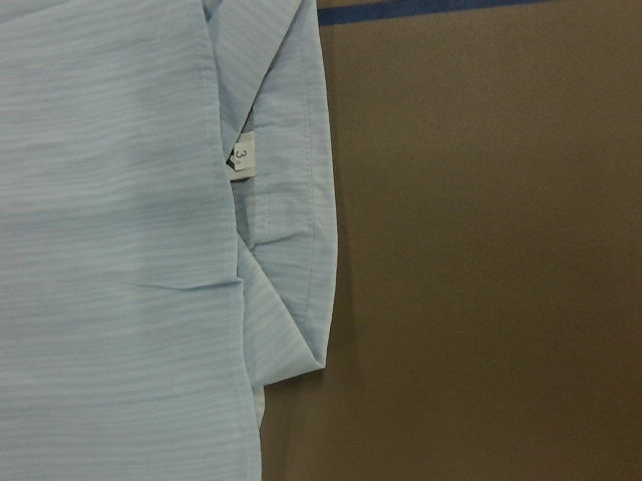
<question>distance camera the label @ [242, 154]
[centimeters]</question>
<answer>24.8 centimeters.</answer>
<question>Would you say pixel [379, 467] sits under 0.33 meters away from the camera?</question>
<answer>Yes</answer>
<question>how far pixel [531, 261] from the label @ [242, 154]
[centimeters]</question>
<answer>Best guess: 15.6 centimeters.</answer>
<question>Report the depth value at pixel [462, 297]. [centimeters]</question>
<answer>22.7 centimeters, roughly.</answer>
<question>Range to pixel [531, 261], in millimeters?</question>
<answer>It's 225 millimeters away.</answer>
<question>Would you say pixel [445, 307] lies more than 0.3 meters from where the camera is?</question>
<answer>No</answer>
